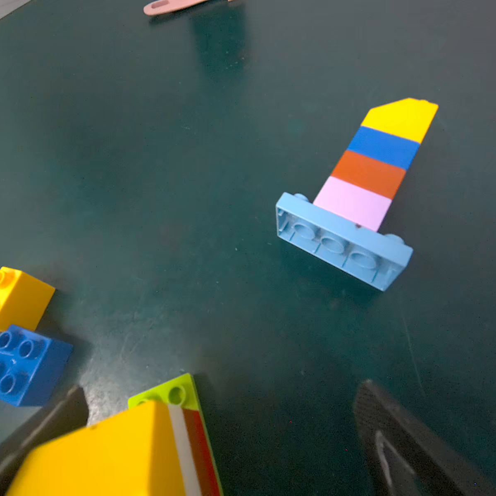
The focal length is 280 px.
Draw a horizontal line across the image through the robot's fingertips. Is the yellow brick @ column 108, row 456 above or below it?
below
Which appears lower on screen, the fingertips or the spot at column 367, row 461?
the spot at column 367, row 461
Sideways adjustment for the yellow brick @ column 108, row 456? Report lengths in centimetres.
2.1 centimetres to the left
